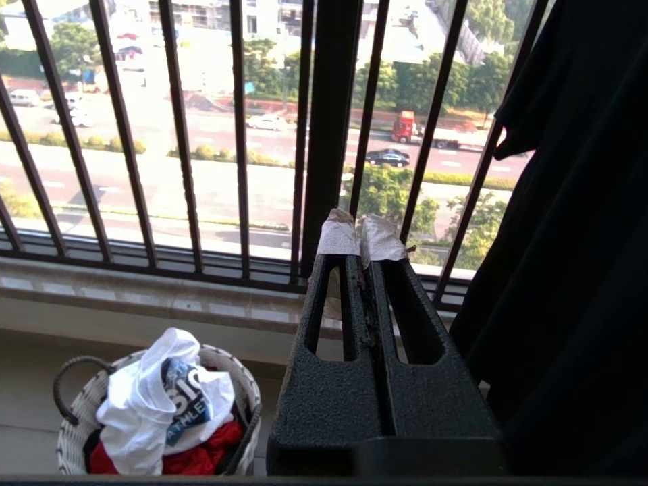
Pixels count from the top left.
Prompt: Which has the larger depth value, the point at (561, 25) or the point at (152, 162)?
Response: The point at (152, 162)

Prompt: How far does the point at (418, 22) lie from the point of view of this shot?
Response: 75.6 centimeters

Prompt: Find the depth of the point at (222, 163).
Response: 98.9 centimeters

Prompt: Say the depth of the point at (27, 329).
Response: 128.6 centimeters

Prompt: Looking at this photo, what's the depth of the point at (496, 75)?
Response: 80.3 centimeters

